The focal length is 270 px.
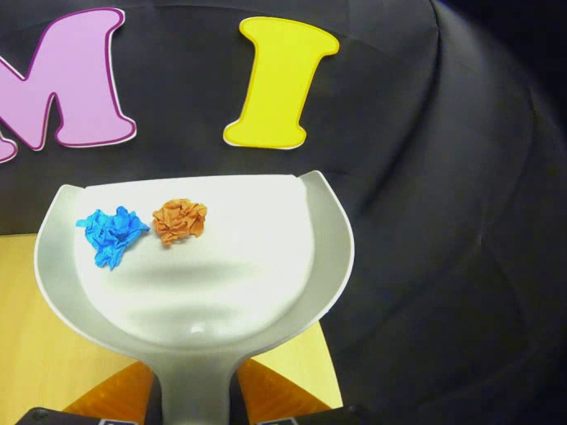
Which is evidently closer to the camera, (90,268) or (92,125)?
(90,268)

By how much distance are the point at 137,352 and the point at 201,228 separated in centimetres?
10.3

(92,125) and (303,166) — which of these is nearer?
(92,125)

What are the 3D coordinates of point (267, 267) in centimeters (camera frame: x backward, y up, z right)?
(-16.7, -4.0, -0.9)

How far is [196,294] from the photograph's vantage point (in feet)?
0.48

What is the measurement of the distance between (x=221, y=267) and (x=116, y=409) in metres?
0.12

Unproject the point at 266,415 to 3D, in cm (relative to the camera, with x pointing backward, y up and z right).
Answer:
(-6.9, -8.2, 0.2)

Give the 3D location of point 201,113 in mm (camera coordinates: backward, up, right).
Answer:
(-398, 192, -122)

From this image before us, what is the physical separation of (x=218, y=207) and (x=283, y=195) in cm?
5.0

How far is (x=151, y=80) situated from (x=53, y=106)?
17.3cm

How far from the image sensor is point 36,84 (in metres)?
0.23

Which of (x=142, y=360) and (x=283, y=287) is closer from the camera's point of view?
(x=142, y=360)

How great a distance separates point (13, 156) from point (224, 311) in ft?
1.70

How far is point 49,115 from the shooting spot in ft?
0.91

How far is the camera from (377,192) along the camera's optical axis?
696mm

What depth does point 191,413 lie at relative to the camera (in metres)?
0.07

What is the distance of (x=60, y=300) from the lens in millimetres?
96

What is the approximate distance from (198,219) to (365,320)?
0.69 meters

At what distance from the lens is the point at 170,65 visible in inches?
12.38

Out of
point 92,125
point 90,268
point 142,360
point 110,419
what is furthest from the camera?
point 92,125

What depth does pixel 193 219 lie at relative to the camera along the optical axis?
0.568 ft

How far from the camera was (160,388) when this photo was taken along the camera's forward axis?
7.7 cm

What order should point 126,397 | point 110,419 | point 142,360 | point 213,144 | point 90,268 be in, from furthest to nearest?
point 213,144 → point 90,268 → point 142,360 → point 126,397 → point 110,419
